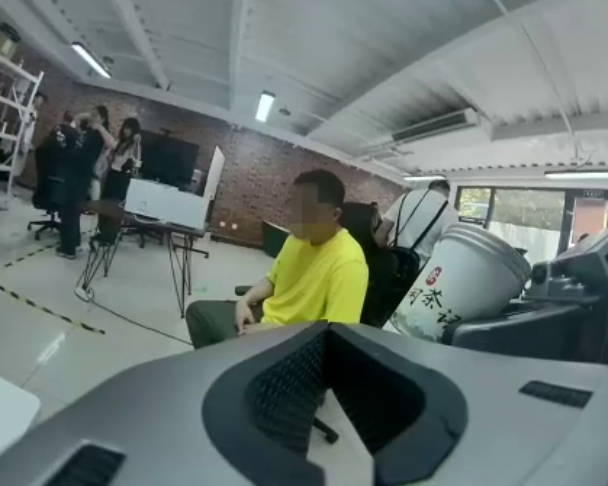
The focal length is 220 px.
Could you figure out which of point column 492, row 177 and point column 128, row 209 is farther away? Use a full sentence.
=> Out of point column 492, row 177 and point column 128, row 209, the one further from the camera is point column 492, row 177.
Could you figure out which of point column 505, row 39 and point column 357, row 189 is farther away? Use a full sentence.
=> Out of point column 505, row 39 and point column 357, row 189, the one further from the camera is point column 357, row 189.
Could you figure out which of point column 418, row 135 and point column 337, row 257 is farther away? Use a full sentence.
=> Out of point column 418, row 135 and point column 337, row 257, the one further from the camera is point column 418, row 135.
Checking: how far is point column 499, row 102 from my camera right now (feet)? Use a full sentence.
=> In this image, the depth of point column 499, row 102 is roughly 5.6 ft.
